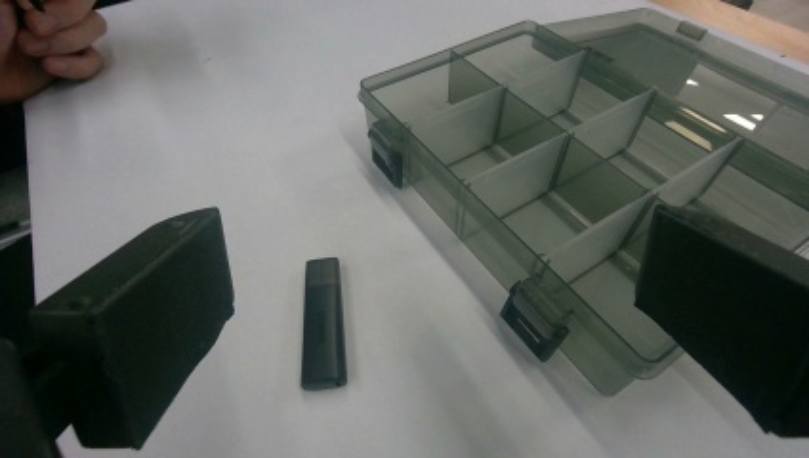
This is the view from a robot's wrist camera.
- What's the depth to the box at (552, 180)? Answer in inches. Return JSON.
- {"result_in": 8.8}
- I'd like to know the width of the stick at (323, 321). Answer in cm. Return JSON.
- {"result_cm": 1.6}
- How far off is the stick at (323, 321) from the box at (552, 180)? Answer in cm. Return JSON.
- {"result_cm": 13.9}
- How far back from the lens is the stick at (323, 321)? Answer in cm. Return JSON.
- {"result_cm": 17.9}
